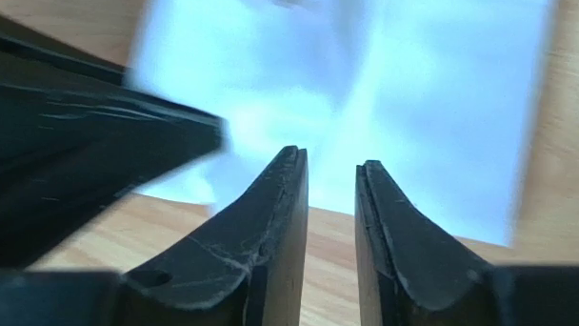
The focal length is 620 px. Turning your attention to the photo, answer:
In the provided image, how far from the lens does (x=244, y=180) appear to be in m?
0.199

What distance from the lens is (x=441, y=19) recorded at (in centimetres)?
16.3

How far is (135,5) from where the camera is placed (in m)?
0.202

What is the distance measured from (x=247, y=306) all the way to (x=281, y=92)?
11.3cm

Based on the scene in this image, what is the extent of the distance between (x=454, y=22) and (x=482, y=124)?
1.15 inches

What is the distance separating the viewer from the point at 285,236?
0.109m

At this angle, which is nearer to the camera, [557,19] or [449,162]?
[557,19]

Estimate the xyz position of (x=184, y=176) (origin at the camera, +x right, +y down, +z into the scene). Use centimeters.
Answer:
(-3.3, 0.4, 20.1)

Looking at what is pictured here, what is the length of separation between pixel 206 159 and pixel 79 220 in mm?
40

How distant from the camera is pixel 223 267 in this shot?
0.085m

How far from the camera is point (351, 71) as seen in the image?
17.4 centimetres

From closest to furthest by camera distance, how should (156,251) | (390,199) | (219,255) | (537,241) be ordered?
(219,255) → (390,199) → (537,241) → (156,251)

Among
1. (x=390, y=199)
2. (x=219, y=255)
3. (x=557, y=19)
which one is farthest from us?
(x=557, y=19)

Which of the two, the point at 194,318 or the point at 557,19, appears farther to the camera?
the point at 557,19

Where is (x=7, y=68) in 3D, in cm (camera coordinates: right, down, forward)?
(-6.3, -2.2, 14.1)

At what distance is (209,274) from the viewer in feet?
0.270

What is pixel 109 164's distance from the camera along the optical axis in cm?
17.3

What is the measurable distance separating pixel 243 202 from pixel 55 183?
7.4 cm

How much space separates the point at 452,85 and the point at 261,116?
2.21 inches

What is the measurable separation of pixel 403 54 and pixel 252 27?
4.3cm

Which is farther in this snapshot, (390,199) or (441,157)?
(441,157)

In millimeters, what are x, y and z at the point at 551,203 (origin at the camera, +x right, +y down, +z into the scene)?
(73, 11, 166)

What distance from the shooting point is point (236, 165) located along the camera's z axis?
195 millimetres
